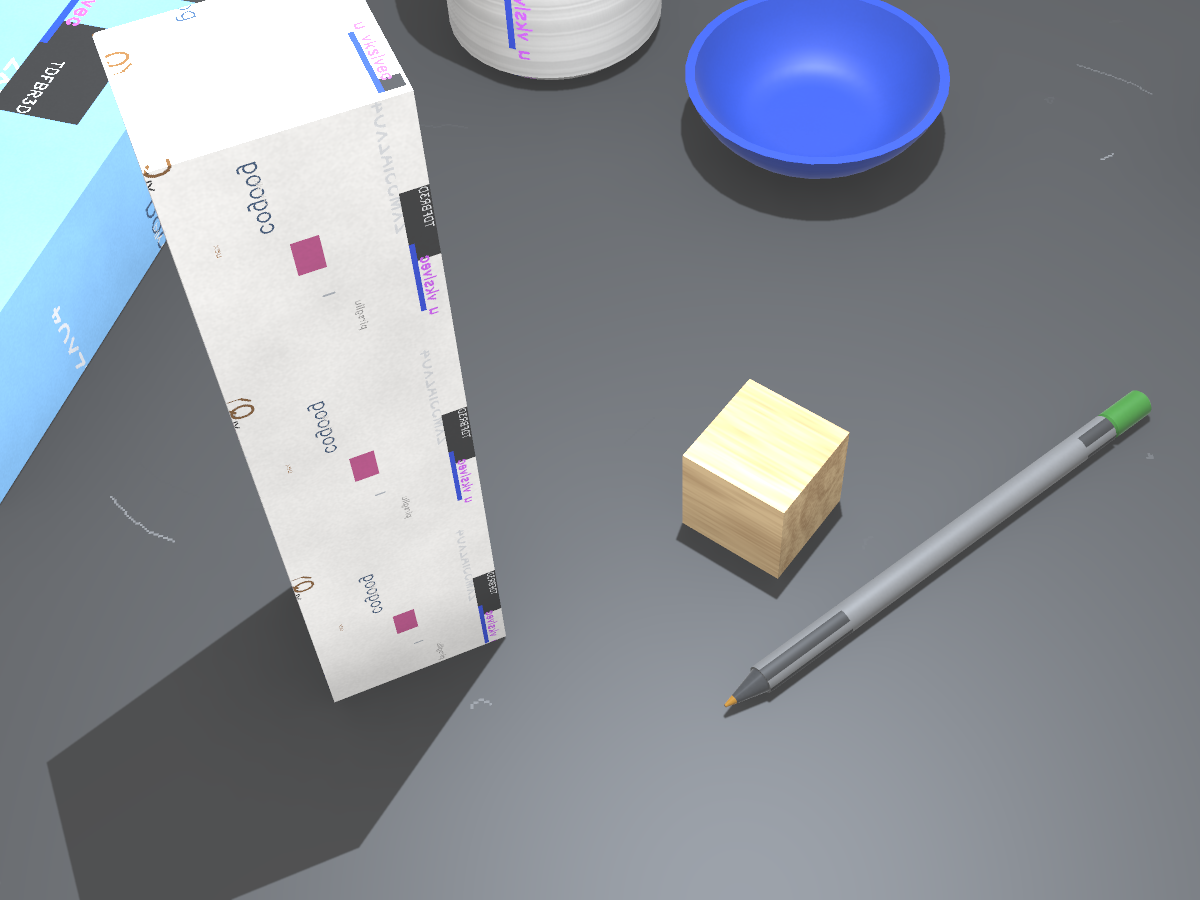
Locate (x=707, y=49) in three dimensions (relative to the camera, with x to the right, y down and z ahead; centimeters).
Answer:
(3.4, -12.7, 51.6)

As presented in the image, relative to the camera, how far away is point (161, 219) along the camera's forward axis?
0.269 m

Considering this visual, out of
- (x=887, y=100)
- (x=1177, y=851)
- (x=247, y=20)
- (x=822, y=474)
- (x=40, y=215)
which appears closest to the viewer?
(x=247, y=20)

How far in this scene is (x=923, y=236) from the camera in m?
0.493

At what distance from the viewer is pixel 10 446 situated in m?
0.445

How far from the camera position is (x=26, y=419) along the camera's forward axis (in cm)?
45.0

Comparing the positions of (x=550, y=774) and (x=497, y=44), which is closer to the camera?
(x=550, y=774)

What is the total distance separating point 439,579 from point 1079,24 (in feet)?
1.021

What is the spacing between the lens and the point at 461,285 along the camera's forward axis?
0.489 metres

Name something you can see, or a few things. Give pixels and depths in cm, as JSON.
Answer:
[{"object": "cube", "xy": [763, 477], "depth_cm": 40.6}, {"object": "box", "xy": [321, 312], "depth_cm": 30.1}]

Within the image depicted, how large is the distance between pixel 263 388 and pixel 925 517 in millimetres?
197

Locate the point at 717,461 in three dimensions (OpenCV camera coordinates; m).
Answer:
(0.030, 0.003, 0.409)

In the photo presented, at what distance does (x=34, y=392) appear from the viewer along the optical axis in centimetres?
45.1

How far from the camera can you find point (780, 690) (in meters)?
0.404

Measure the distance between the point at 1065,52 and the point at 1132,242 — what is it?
87 mm

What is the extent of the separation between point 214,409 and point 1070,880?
0.260 metres

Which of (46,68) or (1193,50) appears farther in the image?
(1193,50)

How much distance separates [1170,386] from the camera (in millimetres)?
456
